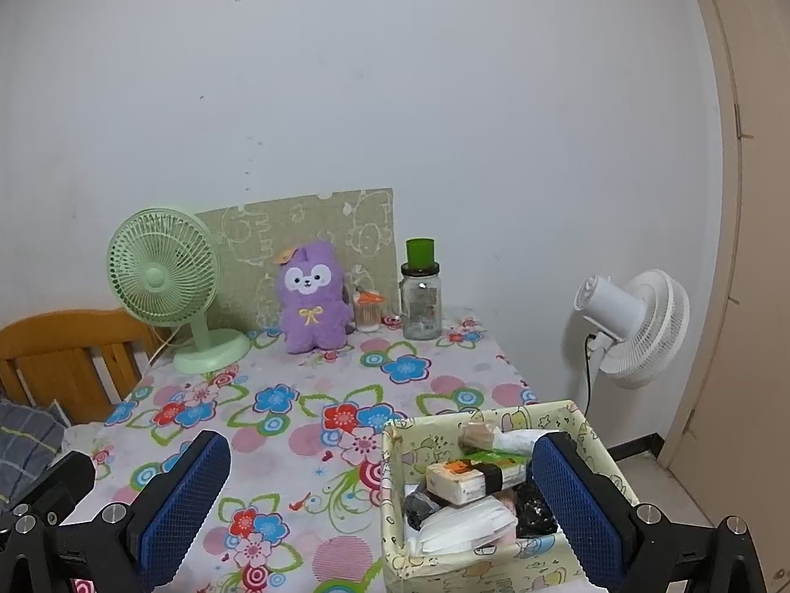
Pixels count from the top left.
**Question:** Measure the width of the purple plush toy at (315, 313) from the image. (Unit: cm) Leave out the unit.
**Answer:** 12.4

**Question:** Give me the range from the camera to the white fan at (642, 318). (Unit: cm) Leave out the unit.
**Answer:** 66.0

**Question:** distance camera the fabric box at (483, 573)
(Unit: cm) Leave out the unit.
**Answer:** 20.7

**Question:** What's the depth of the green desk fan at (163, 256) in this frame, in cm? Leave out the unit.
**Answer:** 51.0

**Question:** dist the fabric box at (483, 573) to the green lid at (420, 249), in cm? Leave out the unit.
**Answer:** 53.9

